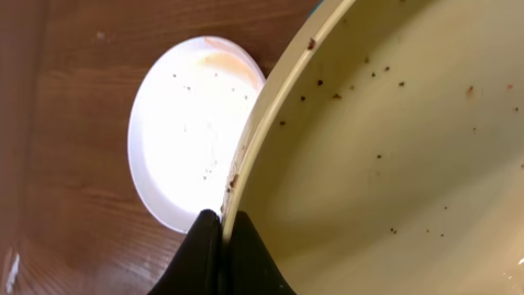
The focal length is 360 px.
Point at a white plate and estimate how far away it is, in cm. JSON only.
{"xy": [201, 86], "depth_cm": 36.9}
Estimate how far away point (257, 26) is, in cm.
34.1
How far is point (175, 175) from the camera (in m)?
0.378
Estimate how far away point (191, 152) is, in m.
0.369
